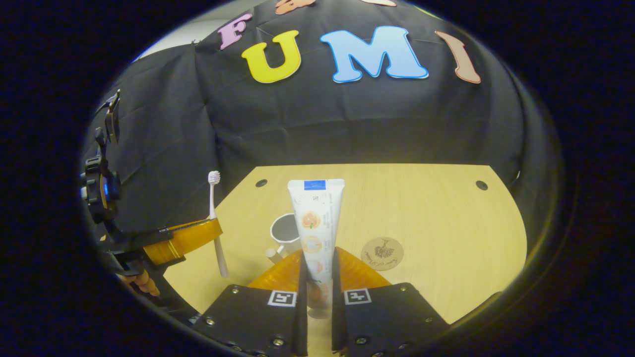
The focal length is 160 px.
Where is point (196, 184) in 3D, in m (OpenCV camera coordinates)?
(-0.688, 0.008, 0.704)

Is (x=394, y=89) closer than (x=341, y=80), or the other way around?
(x=394, y=89)

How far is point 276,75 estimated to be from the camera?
0.54 meters

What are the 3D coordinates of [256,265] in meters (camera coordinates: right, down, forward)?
(-0.146, 0.216, 0.304)

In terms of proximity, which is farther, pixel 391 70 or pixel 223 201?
pixel 223 201

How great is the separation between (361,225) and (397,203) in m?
0.13

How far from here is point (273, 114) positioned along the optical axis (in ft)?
2.20

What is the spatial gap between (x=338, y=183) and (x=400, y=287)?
0.09 meters

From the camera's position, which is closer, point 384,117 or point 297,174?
point 384,117

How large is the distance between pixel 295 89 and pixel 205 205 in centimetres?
85.5

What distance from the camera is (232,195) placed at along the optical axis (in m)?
0.60

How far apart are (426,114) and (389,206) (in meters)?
0.41

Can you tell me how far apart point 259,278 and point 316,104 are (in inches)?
26.60

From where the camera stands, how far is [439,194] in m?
0.38

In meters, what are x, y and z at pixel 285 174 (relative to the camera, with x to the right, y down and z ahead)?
(-0.141, -0.042, 0.670)

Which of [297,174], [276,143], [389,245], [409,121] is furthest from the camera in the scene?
[276,143]

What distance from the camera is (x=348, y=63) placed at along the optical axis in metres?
0.43

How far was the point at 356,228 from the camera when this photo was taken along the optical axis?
14.25 inches

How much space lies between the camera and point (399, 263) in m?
0.25

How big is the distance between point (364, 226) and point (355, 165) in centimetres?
34.6

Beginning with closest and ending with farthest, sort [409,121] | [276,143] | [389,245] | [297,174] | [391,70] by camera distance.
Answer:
[389,245], [391,70], [409,121], [297,174], [276,143]

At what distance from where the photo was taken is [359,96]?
1.661ft

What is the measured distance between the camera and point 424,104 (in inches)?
16.01
